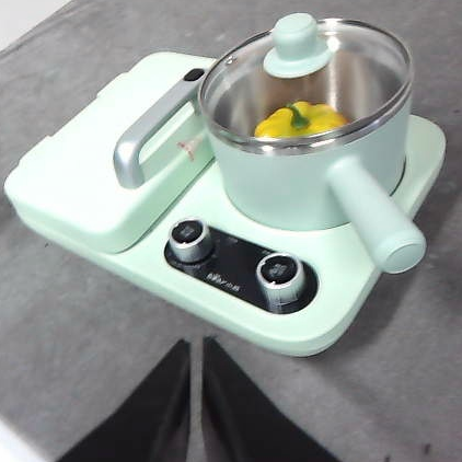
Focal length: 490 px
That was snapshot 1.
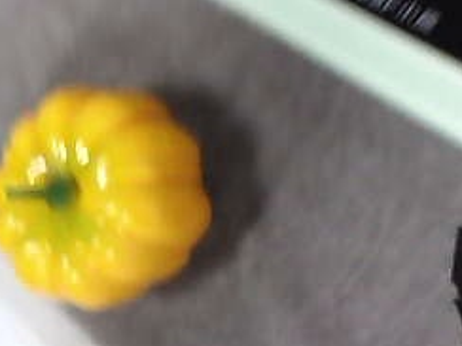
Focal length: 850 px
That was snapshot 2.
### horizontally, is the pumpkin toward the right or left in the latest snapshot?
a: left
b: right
a: left

